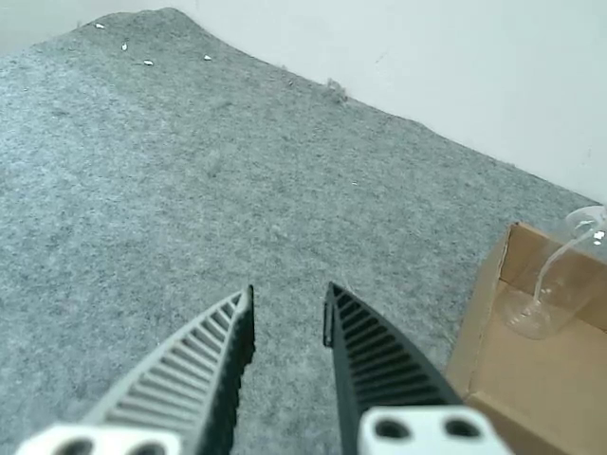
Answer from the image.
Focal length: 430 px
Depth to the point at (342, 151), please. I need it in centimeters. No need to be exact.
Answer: ~42 cm
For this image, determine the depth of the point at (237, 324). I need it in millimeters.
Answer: ~109 mm
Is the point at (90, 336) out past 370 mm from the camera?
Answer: no
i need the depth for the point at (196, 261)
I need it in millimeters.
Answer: ~290 mm
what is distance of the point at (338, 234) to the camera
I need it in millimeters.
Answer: ~346 mm
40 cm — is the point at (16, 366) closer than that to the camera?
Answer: yes
